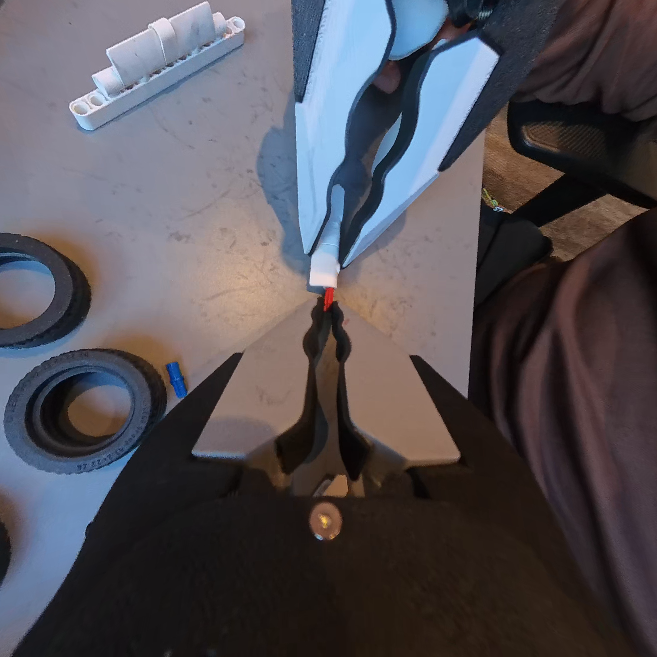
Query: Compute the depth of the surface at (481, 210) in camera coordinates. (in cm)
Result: 32.7
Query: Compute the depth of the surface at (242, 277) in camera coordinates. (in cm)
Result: 14.2
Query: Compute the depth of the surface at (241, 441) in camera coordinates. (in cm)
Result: 6.7
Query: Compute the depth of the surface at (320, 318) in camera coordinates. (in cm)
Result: 12.7
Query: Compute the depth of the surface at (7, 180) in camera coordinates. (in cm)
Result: 11.5
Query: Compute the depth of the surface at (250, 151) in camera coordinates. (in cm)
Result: 15.2
